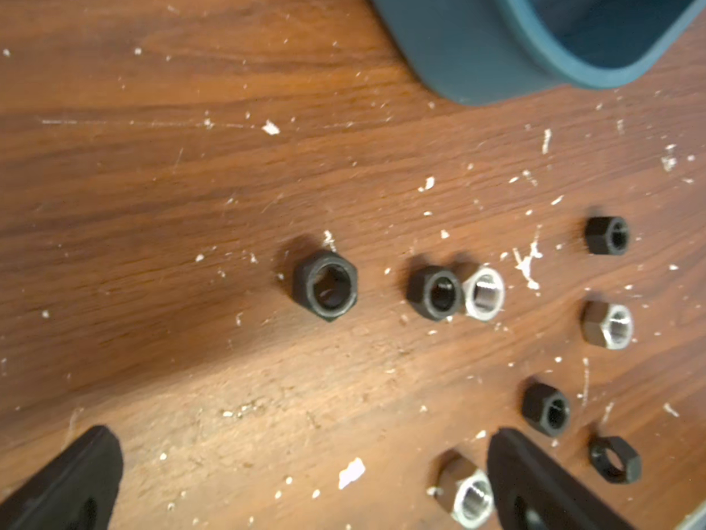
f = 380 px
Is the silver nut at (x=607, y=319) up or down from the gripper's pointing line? Down
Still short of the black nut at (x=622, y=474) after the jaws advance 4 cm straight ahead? Yes
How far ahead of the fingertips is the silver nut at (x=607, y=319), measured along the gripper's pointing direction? Approximately 10.2 cm
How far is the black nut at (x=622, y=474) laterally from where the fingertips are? Right: 17.5 cm
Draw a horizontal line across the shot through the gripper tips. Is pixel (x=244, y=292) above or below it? Above
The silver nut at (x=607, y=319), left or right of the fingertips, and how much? Right: 16.9 cm
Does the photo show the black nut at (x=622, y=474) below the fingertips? Yes
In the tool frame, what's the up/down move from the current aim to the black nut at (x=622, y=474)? Down: 12.0 cm
